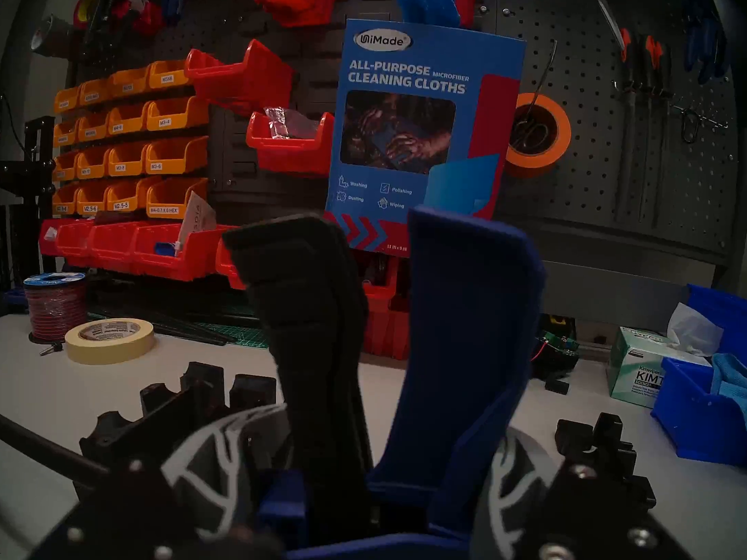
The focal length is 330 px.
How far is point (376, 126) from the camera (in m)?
0.326
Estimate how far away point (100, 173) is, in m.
0.572
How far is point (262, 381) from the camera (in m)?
0.270
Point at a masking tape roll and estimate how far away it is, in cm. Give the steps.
Position in the image: (91, 350)
Opposite edges: (65, 346), (154, 336)
Apparent span = sqrt((154 - 65)^2 + (346 - 336)^2) = 90 px
Real span ≈ 11.0 cm
Depth = focal length * real span / apparent span = 330 * 11.0 / 90 = 40.3 cm
